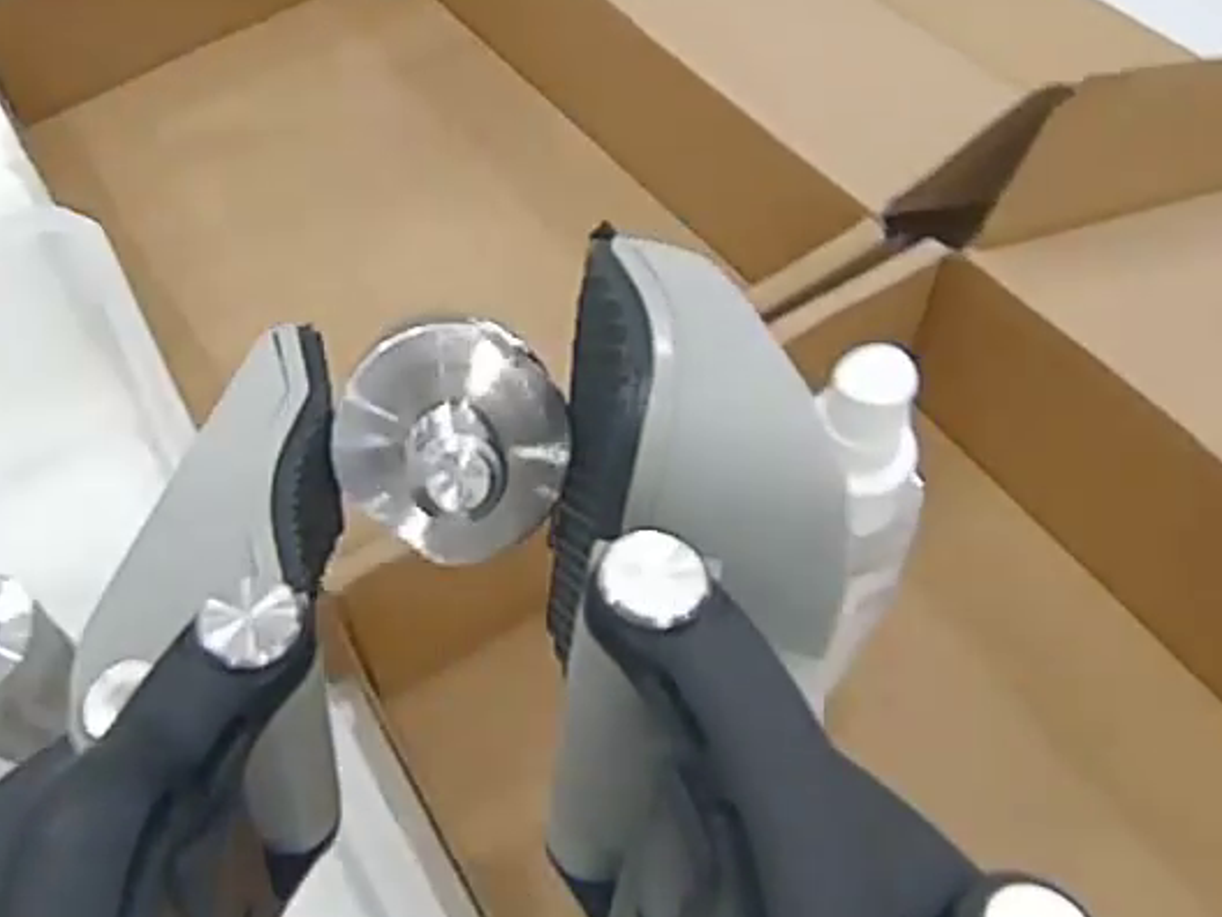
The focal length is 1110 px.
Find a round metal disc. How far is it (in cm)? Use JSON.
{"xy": [443, 468], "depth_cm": 11.3}
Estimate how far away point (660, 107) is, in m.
0.414
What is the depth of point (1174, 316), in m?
0.320
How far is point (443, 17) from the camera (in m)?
0.527
